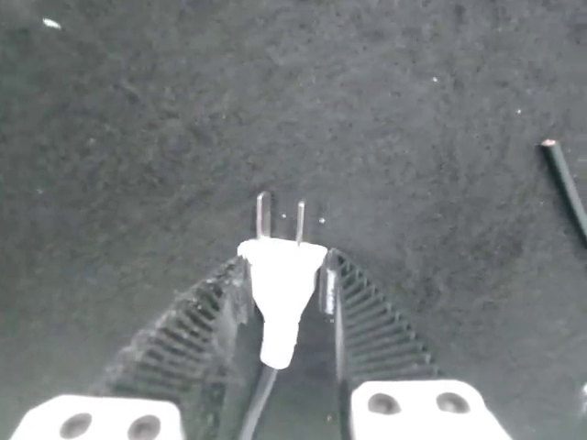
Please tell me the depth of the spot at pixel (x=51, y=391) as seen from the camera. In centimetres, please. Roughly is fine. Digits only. 13
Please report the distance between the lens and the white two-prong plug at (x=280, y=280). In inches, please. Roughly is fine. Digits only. 5
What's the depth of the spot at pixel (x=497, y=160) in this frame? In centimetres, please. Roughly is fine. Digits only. 13
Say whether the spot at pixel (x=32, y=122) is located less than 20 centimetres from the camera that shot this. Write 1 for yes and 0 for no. 1
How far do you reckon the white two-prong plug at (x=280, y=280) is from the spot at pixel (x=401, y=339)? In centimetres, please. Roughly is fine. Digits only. 4
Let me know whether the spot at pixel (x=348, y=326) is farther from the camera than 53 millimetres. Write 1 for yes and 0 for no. 1
